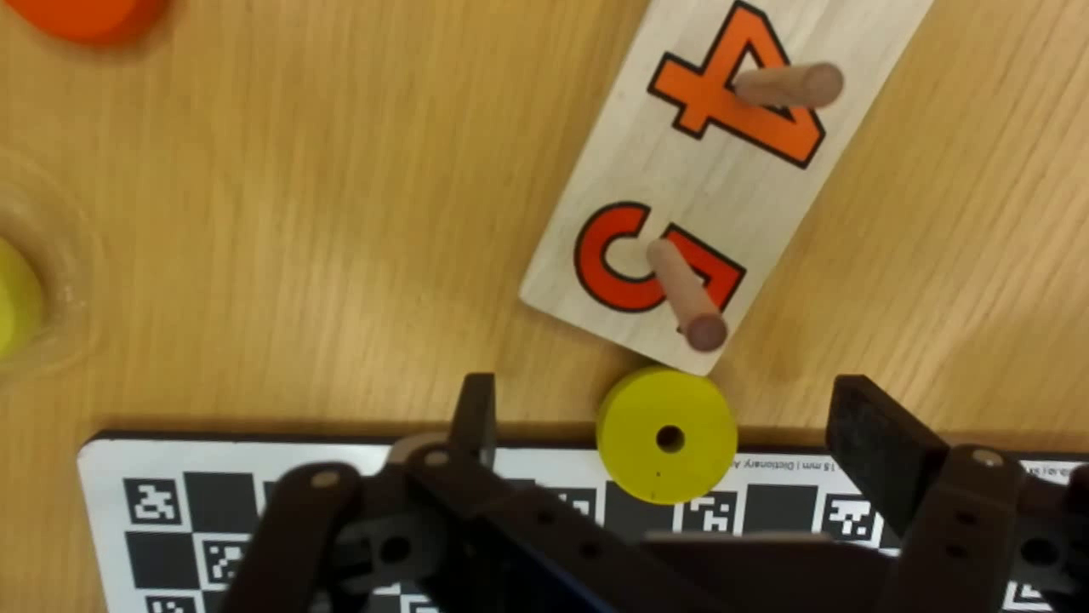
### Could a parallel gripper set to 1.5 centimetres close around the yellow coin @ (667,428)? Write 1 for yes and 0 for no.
0

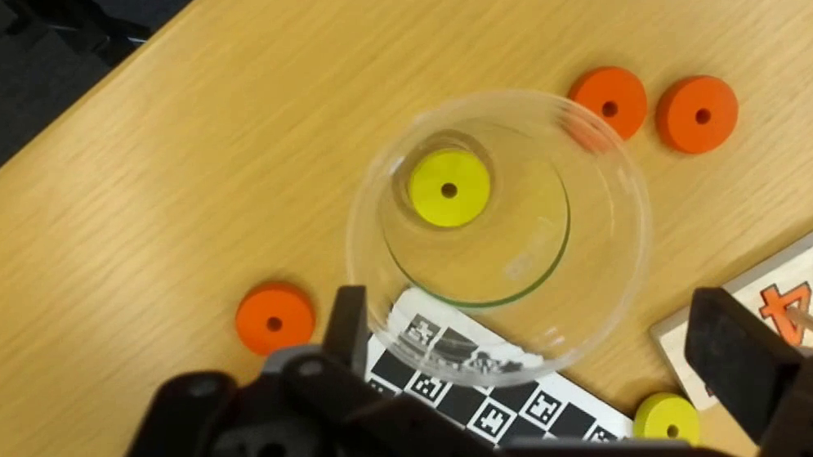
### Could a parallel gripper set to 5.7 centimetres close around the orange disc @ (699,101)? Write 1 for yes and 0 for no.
1

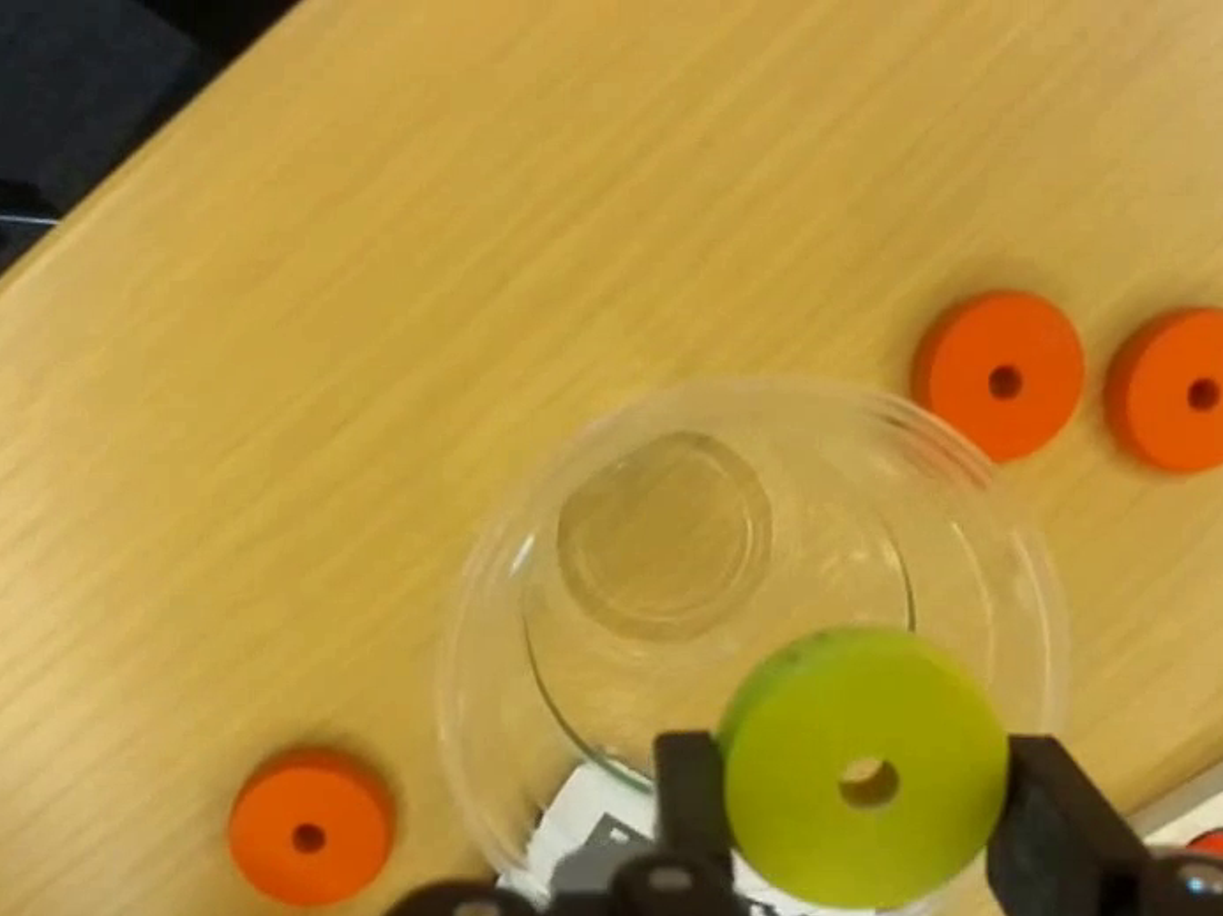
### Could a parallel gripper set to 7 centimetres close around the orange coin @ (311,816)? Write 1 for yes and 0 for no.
1

